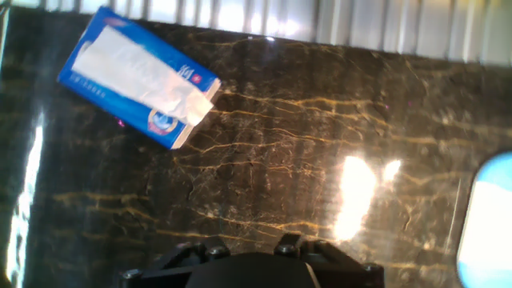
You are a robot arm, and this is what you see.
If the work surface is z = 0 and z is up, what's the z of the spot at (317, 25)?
It's 0 cm up.
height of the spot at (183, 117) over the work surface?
It's 6 cm up.
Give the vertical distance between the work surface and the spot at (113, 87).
Its height is 5 cm.
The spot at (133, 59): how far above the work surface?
It's 5 cm up.
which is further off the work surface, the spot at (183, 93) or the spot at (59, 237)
The spot at (183, 93) is higher.
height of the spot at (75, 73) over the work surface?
It's 5 cm up.
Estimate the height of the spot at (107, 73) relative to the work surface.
Its height is 5 cm.
